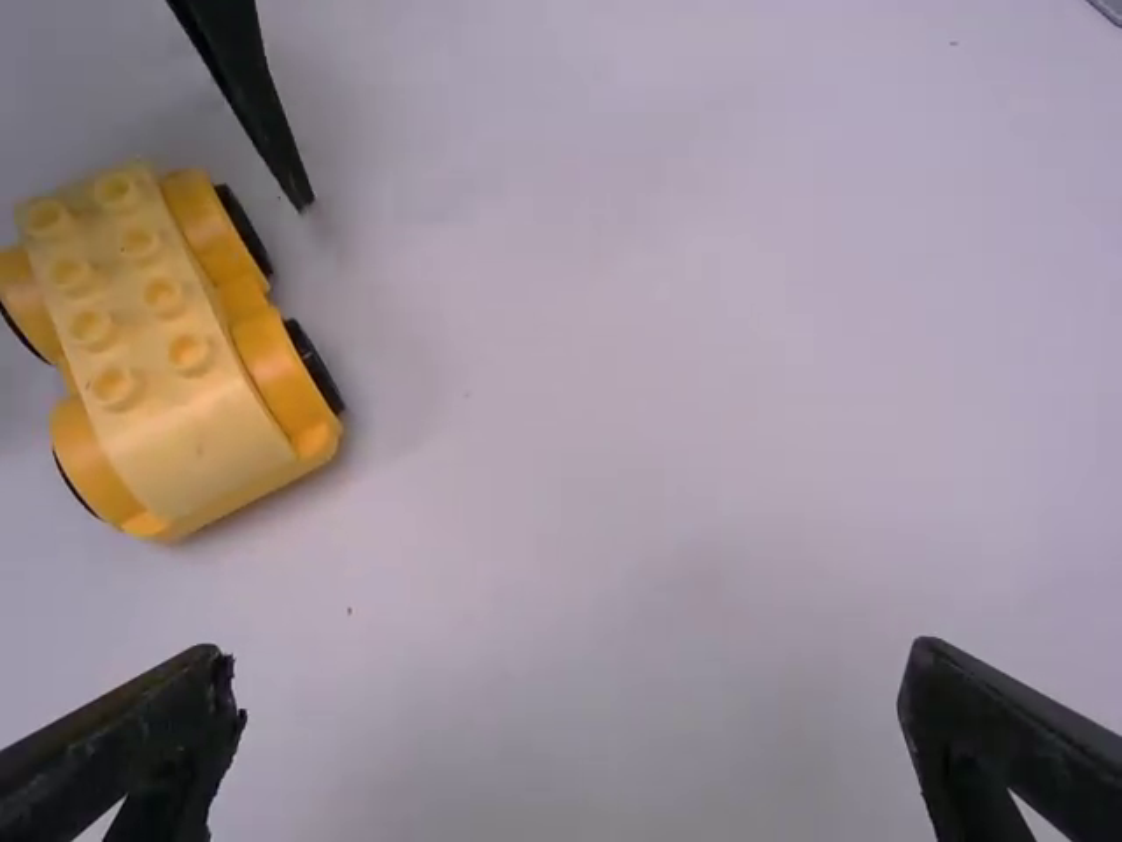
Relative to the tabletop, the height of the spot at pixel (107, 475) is 29 millimeters.
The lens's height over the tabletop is 174 millimeters.
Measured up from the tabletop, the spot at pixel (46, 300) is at 39 millimeters.
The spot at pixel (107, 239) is 39 millimeters above the tabletop.
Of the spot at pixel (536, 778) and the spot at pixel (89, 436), the spot at pixel (536, 778) is lower.
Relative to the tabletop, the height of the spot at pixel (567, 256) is 0 millimeters.
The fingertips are 73 millimeters off the tabletop.
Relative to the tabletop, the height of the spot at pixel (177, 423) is 37 millimeters.
